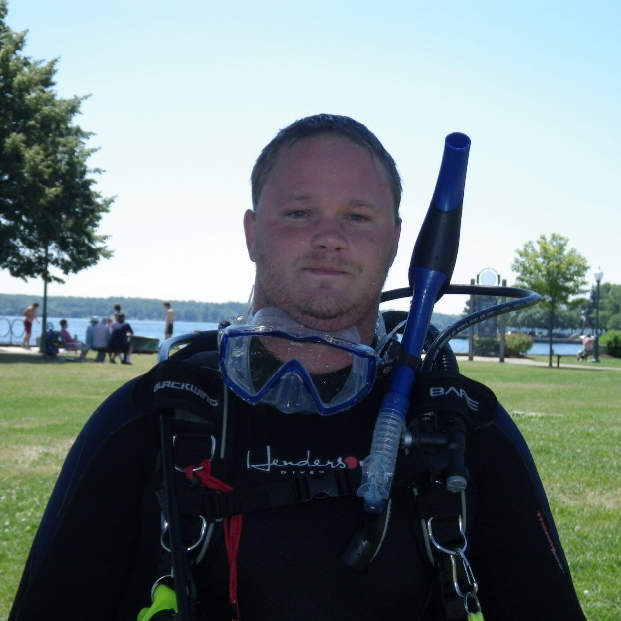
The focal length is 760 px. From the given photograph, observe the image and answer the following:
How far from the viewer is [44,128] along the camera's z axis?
30219 millimetres

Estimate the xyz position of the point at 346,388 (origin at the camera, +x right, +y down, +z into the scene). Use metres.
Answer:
(0.10, 0.21, 2.03)

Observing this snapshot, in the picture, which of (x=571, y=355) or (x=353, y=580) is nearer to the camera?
(x=353, y=580)

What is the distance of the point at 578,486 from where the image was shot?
6754mm

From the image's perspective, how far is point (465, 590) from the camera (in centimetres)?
174

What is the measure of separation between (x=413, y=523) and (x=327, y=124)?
1146 mm

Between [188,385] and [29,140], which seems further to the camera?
[29,140]

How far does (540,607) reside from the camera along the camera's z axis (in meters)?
1.86

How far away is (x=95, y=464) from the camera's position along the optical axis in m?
1.89

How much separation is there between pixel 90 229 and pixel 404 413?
1243 inches

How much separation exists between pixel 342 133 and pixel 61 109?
3167 cm

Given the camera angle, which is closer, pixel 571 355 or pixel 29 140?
pixel 29 140

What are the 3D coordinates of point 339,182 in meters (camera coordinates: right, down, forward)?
(0.08, -0.35, 2.10)

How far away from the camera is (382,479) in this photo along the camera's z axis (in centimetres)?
169

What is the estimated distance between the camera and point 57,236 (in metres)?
29.5

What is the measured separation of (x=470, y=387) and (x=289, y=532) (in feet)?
1.93

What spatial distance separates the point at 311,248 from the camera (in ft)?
6.56

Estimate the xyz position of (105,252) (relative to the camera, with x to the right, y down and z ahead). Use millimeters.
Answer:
(-8802, -2480, 32594)

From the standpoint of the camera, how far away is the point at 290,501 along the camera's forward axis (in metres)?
1.85

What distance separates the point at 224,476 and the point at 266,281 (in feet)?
1.80

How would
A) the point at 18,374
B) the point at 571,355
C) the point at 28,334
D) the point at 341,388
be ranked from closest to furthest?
the point at 341,388 → the point at 18,374 → the point at 28,334 → the point at 571,355

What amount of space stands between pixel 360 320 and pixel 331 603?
2.43 ft

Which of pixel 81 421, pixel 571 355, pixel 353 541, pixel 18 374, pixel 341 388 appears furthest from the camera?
pixel 571 355
